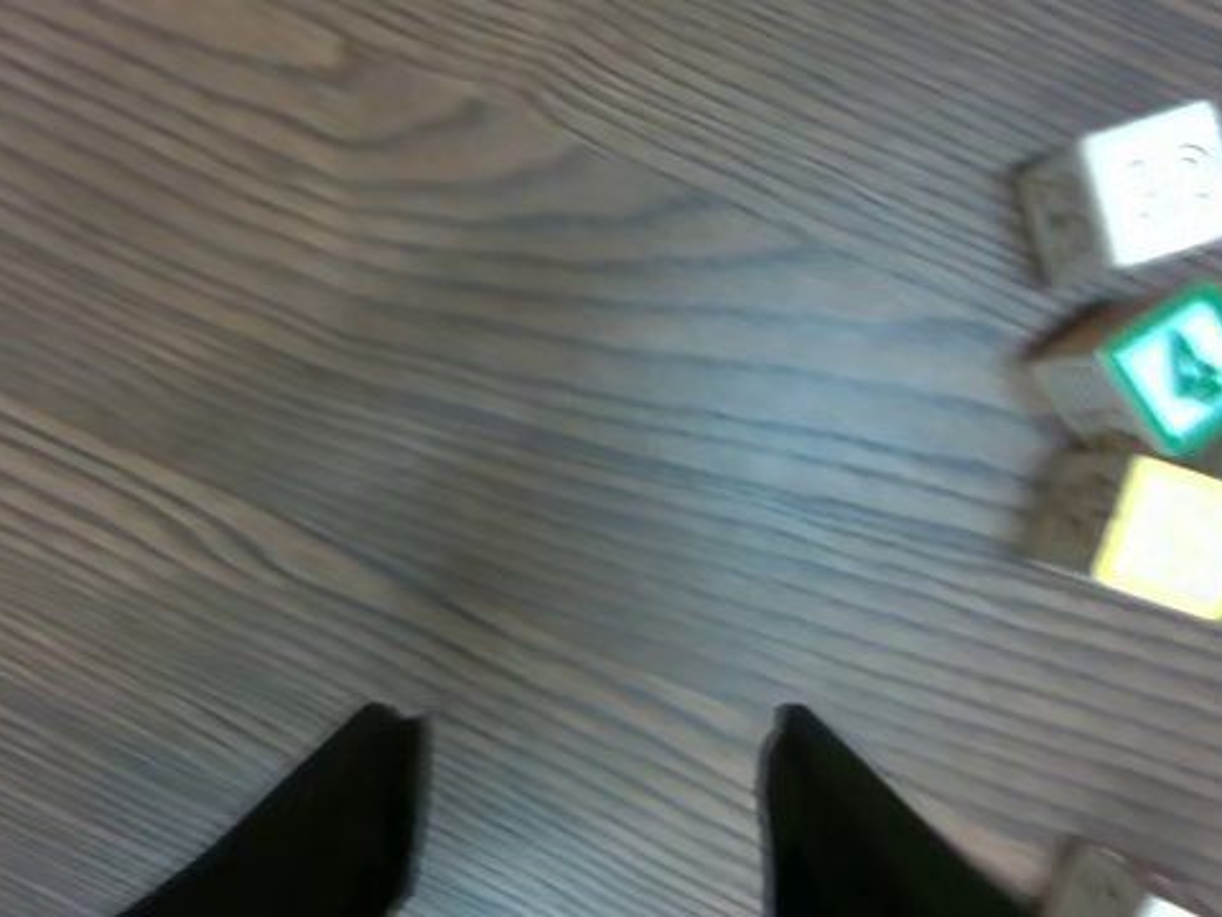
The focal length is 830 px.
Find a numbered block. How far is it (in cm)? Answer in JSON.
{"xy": [1149, 526], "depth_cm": 18.2}
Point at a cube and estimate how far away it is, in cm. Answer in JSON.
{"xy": [1131, 199], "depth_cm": 18.2}
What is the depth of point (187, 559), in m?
0.219
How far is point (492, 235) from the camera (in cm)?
21.5
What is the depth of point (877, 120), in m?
0.212
